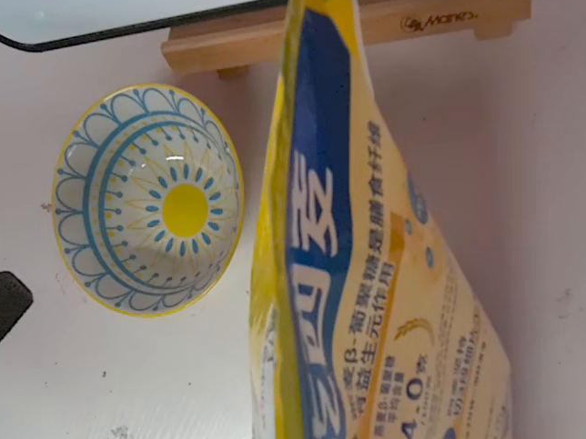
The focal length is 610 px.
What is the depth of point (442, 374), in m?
0.17
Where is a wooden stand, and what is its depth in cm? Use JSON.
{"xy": [480, 0], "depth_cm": 29.0}
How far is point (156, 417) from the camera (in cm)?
40.2
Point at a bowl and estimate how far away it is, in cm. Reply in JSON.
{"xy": [146, 182], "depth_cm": 38.8}
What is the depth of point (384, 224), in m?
0.13
